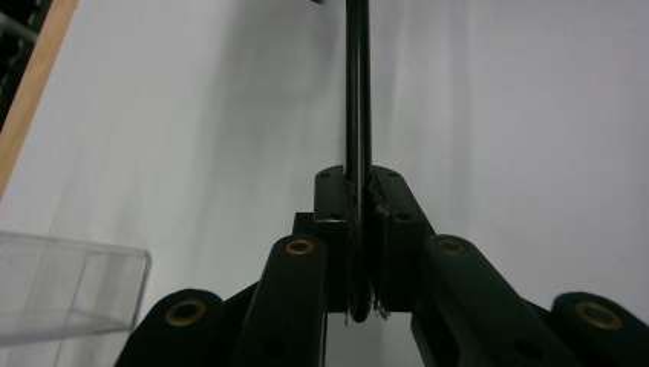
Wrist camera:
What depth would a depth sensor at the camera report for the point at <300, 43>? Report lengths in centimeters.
20.0 centimeters.
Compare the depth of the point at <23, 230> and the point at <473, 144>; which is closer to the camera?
The point at <473, 144>.
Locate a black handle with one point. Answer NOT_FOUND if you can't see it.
<355, 84>
